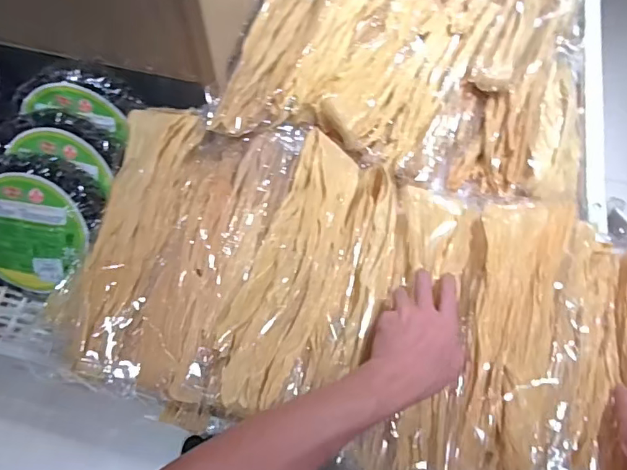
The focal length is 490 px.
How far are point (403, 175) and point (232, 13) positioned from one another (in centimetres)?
32.6

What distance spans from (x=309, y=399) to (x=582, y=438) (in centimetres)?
36.3

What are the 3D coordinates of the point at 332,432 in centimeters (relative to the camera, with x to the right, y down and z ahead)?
(1.6, 17.2, 43.0)

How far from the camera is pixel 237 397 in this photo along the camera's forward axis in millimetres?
530

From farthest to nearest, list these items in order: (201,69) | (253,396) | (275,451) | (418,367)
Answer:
1. (201,69)
2. (253,396)
3. (418,367)
4. (275,451)

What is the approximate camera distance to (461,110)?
0.791 m

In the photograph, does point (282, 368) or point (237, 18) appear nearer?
point (282, 368)

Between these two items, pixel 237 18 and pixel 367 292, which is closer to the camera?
pixel 367 292

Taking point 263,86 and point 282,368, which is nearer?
point 282,368

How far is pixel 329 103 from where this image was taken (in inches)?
26.91

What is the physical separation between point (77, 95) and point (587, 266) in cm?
73.7

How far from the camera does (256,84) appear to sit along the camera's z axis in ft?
2.165

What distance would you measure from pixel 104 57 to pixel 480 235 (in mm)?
579

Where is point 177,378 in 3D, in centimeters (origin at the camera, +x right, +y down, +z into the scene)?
(-14.8, 15.5, 52.9)

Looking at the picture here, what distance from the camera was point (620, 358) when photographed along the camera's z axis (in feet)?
2.160

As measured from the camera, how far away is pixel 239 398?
0.531 m

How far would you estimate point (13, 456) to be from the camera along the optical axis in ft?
5.434

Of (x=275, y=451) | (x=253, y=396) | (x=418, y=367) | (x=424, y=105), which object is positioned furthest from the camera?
(x=424, y=105)

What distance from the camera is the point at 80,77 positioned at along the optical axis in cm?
66.9

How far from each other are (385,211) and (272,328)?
213mm

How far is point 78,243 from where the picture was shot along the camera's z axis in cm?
64.5

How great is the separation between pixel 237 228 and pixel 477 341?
1.055 ft

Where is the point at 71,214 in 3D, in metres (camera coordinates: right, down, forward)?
(-0.320, -0.027, 0.633)
